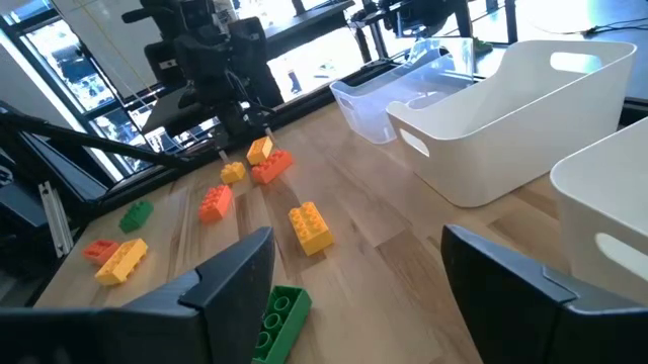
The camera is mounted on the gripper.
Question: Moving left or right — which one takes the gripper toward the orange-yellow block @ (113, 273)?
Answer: left

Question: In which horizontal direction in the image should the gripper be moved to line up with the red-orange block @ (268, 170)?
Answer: left

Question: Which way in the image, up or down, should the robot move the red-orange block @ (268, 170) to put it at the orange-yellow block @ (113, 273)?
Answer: down

